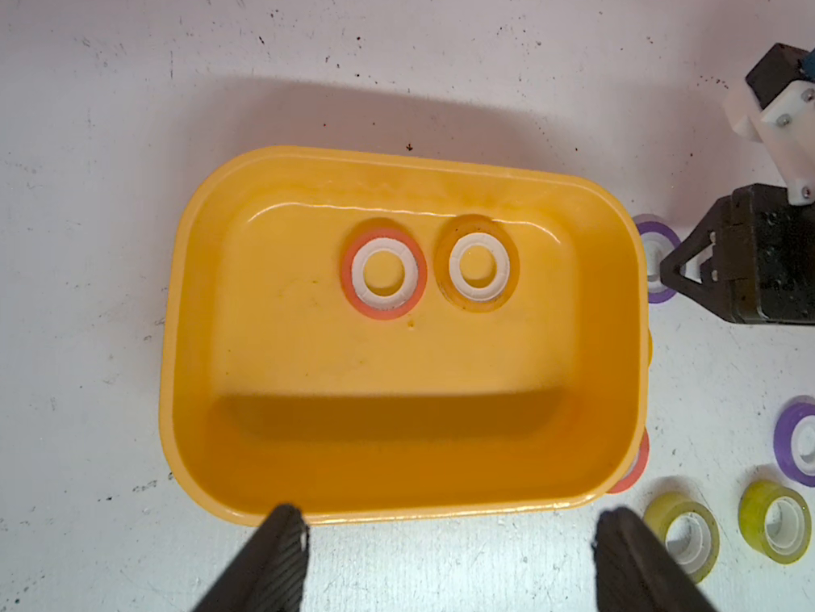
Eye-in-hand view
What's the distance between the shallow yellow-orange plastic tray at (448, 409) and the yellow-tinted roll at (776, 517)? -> Around 24.3 cm.
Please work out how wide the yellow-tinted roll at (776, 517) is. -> About 5.1 cm.
